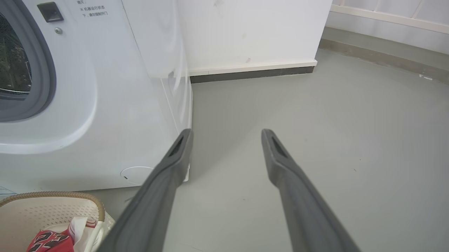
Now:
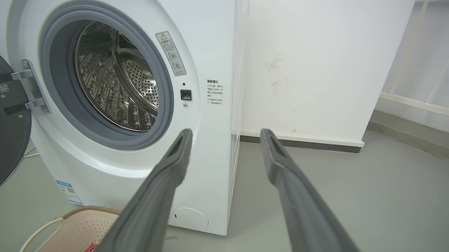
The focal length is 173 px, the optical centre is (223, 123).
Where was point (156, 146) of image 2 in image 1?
[56, 105]
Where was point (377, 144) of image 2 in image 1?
[329, 60]
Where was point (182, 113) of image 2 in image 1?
[61, 44]
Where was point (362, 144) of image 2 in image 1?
[315, 63]
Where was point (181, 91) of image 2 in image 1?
[40, 6]
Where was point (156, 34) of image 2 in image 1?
out of view
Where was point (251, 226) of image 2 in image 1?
[213, 166]
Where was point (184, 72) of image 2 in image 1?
out of view
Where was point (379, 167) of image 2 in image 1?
[330, 83]
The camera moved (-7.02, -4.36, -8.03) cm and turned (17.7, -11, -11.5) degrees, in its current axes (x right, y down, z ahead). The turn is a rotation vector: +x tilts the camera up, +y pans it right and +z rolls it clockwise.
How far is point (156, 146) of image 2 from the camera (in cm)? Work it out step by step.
In image 1: (56, 105)
Lens distortion: too large to triangulate
Depth ~ 44.7 cm
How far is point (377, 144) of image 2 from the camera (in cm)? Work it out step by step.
In image 1: (329, 60)
Lens distortion: too large to triangulate
Depth ~ 105.4 cm
